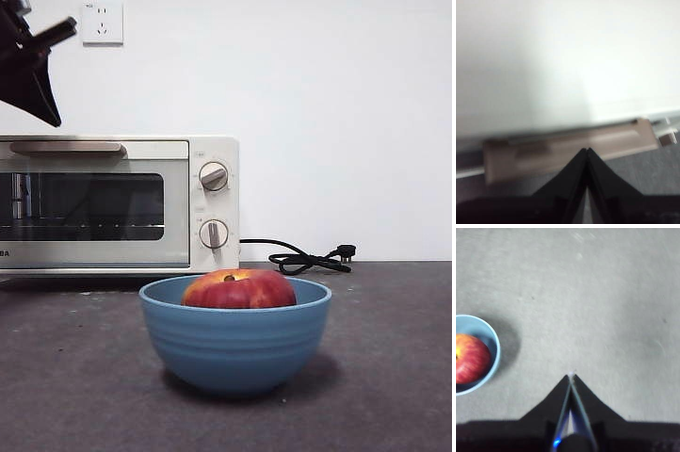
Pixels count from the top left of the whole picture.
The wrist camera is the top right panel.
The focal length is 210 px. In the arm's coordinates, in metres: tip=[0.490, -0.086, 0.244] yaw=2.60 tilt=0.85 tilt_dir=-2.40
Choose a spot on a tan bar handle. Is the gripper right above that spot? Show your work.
Tan bar handle: pixel (569, 151)
Where the gripper would land: (577, 170)
Error right in the image ~ -0.004 m
Error up in the image ~ 0.016 m
Image right, in the arm's axes = (cos(yaw), sin(yaw)) = (cos(2.60), sin(2.60)) = (-0.857, 0.516)
Image up, in the arm's axes = (-sin(yaw), cos(yaw)) = (-0.516, -0.857)
Move = error right * image right + error up * image up = -0.004 * (-0.857, 0.516) + 0.016 * (-0.516, -0.857) = (-0.005, -0.016) m
Goal = tip + move = (0.490, -0.086) + (-0.005, -0.016) = (0.485, -0.102) m
Distance to move = sqrt((-0.005)**2 + (-0.016)**2) = 0.017 m
Lined up (within 0.02 m)? 0.017 < 0.02, so yes
